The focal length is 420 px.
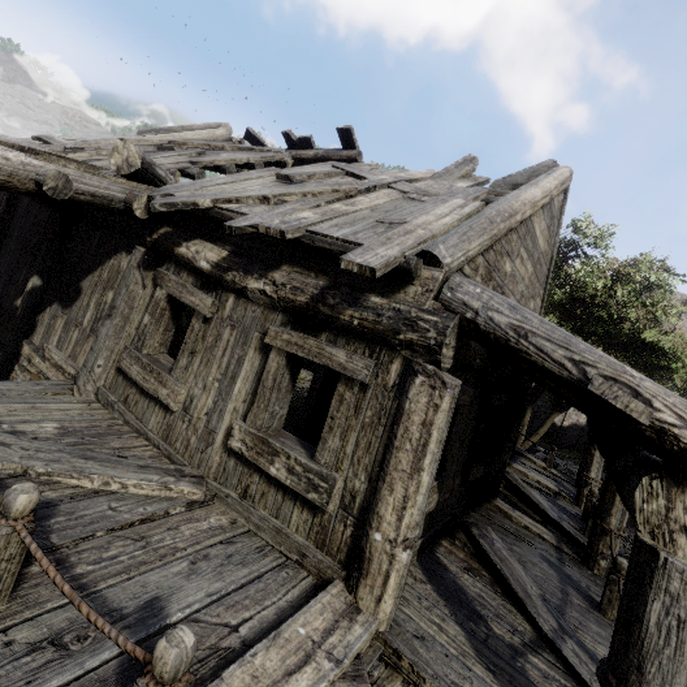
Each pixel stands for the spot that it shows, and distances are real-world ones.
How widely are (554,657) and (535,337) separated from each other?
340cm

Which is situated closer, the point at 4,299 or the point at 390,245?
the point at 390,245

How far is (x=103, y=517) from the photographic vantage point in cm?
374

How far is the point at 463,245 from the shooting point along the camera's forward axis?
4206mm

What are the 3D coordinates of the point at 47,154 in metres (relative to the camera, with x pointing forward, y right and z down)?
(6.00, -4.35, -2.80)

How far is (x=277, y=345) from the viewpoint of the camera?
448 centimetres

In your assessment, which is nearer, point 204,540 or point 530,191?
point 204,540

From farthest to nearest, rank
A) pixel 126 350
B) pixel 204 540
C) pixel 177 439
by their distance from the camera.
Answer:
pixel 126 350 → pixel 177 439 → pixel 204 540

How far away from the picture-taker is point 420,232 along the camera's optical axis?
4102 mm

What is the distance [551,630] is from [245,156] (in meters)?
8.92

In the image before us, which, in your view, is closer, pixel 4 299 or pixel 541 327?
pixel 541 327

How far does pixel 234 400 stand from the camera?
481 cm

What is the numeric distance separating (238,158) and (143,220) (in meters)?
2.86

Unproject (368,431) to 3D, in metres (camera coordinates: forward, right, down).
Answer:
(3.95, 0.24, 0.81)

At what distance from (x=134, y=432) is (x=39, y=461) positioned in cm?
142

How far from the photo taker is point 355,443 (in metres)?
4.00

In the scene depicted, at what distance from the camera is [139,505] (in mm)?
4035

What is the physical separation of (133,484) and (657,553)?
4.40 metres

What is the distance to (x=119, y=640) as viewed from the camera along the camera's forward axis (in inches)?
86.4

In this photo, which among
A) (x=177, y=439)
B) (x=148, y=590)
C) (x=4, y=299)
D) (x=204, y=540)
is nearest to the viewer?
(x=148, y=590)

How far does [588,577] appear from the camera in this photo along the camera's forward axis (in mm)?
6517

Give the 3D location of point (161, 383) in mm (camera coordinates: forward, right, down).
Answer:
(5364, -2318, 491)

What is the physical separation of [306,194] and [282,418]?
277 cm
